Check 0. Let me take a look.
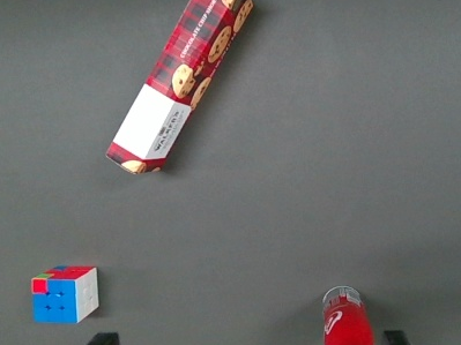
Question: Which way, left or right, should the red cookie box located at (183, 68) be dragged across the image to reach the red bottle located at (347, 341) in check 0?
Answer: right

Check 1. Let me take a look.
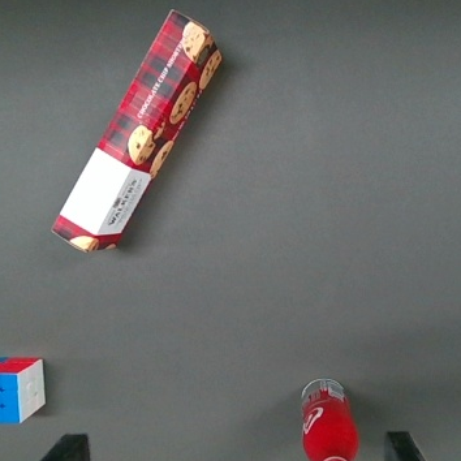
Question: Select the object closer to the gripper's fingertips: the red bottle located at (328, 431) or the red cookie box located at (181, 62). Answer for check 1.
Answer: the red bottle

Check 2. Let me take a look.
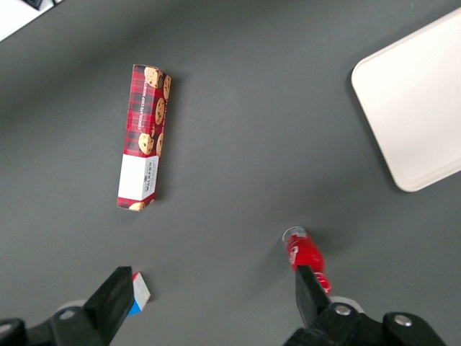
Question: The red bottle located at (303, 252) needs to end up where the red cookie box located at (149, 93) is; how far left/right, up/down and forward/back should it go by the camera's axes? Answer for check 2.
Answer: left by 25.1cm, up by 25.8cm and back by 2.8cm

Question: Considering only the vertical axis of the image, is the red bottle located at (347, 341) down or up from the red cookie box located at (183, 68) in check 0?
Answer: down

